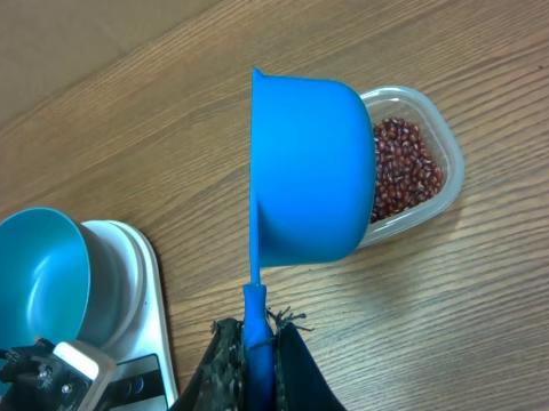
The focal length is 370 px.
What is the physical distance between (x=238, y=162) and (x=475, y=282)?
26.1cm

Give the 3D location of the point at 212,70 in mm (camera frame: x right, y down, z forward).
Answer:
(-80, -175, 475)

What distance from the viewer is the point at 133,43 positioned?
1.741ft

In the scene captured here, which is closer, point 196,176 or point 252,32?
point 196,176

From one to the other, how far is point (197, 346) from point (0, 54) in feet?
1.532

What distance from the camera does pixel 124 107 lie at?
1.662ft

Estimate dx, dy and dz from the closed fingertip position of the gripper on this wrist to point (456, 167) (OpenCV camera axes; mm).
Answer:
(134, -62, 175)

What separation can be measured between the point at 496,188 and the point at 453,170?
85 mm

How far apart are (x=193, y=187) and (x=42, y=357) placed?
0.227 metres

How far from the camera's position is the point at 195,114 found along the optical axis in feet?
1.515

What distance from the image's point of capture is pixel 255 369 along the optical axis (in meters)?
0.072

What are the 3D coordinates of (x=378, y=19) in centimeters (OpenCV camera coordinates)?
(11.7, -21.0, 41.7)

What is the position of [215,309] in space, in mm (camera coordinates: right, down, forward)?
(-60, 106, 376)

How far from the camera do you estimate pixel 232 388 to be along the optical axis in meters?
0.060

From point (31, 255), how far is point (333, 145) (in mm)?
410

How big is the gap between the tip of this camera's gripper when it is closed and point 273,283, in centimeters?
27.3

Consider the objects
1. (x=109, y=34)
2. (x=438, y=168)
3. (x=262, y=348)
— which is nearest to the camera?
(x=262, y=348)

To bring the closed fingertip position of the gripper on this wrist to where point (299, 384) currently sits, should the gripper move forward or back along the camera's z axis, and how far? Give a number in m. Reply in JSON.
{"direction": "back", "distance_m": 0.033}

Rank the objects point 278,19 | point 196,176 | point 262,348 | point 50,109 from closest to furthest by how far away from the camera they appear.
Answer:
1. point 262,348
2. point 196,176
3. point 278,19
4. point 50,109

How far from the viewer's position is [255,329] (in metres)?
0.078

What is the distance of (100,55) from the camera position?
532mm

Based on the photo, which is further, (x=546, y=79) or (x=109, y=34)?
(x=109, y=34)

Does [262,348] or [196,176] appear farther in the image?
[196,176]

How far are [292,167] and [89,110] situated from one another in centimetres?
52.3

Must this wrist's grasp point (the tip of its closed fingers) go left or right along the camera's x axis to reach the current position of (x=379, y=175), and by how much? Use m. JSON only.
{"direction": "right", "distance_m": 0.091}

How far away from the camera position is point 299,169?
0.101 meters

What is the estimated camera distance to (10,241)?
376mm
